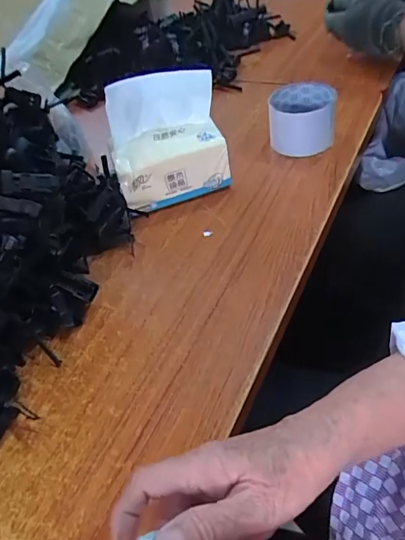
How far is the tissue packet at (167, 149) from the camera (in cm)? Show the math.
Edges: (149, 74), (177, 204)
Actual span ≈ 15.8 cm
Span in pixels = √((177 - 149)² + (204 - 74)²) = 133 px
Focal length ≈ 430 px
Depth = focal length × actual span / span in pixels = 430 × 15.8 / 133 = 51.1 cm
